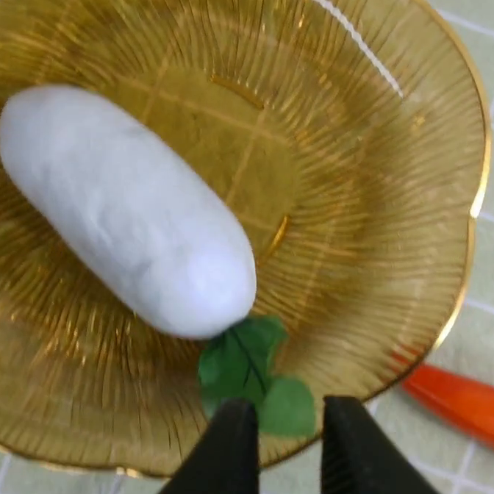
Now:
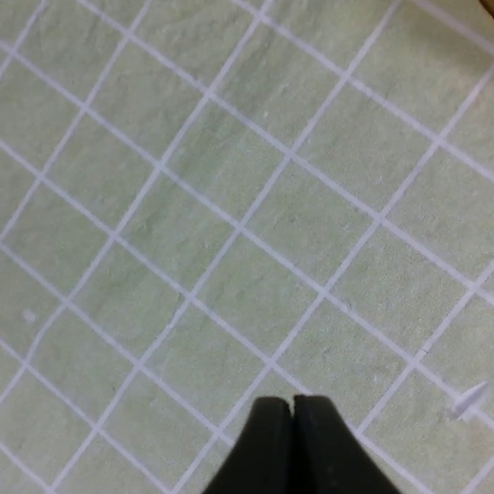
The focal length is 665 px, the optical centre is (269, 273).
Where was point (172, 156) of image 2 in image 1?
out of view
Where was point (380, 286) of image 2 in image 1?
out of view
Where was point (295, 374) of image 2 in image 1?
out of view
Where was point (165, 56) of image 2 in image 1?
out of view
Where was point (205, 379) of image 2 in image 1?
out of view
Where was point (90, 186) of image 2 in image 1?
out of view
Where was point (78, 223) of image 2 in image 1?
out of view
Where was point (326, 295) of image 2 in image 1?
out of view
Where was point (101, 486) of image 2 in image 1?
out of view
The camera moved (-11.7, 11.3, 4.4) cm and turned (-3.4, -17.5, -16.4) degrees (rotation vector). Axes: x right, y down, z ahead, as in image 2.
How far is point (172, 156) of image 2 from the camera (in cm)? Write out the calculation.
Same point in image 1: out of view, so can't triangulate
Estimated depth: about 30.6 cm
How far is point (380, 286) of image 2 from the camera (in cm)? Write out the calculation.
Same point in image 1: out of view, so can't triangulate
Estimated depth: about 28.4 cm
